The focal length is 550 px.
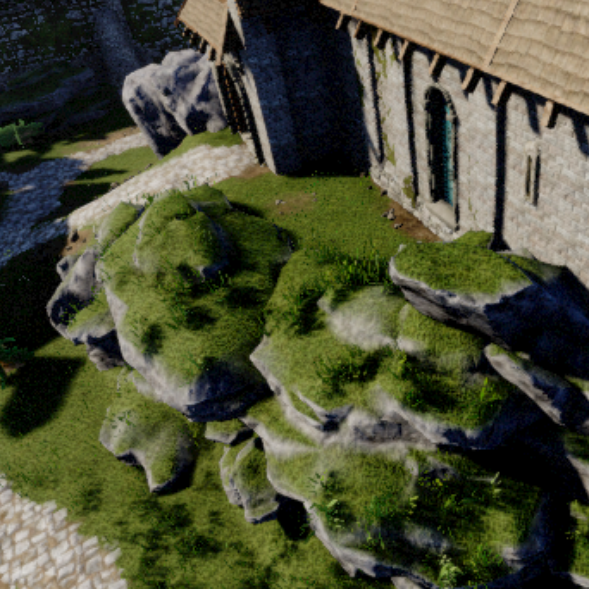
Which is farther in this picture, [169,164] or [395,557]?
[169,164]

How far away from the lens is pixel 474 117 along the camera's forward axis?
39.5ft

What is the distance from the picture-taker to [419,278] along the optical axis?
10401 mm

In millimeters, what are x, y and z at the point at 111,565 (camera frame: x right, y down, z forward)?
(-4231, 6374, 15812)

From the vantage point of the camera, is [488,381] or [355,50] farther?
[355,50]

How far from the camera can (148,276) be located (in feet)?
53.2

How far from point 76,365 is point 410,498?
13.7 metres

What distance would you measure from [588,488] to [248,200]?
43.9 feet

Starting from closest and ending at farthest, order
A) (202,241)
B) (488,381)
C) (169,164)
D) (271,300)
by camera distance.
(488,381) < (271,300) < (202,241) < (169,164)

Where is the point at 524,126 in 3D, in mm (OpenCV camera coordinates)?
(4928, -3591, 10808)

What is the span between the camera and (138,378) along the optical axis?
18.6 m

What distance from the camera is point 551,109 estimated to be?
30.0 feet

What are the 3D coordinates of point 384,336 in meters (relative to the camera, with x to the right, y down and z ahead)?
(2.00, 0.85, 12.03)

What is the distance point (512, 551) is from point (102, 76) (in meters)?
43.0

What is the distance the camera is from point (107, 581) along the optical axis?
15.6 metres

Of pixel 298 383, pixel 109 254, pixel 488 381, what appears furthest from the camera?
pixel 109 254

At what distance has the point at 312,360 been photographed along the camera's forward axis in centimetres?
1281

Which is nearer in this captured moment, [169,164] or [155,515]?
[155,515]

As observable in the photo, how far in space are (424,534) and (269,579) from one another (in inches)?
184

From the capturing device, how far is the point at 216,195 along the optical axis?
60.2ft

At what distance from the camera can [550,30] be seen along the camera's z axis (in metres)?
9.03

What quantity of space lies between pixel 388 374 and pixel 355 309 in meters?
1.77

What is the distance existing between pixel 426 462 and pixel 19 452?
42.7 ft
